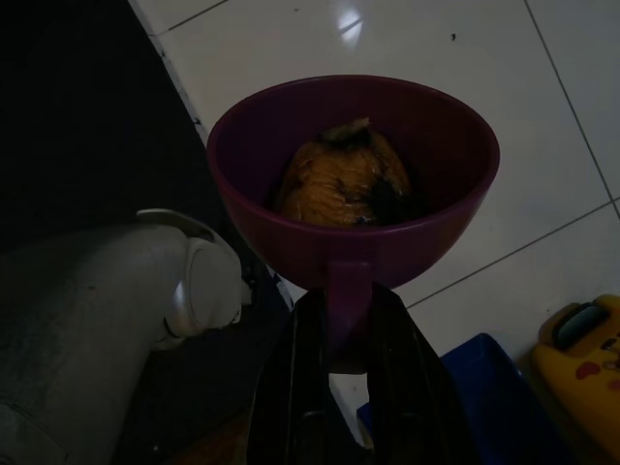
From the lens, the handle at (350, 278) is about 9 centimetres away.
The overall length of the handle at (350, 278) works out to 3 centimetres.
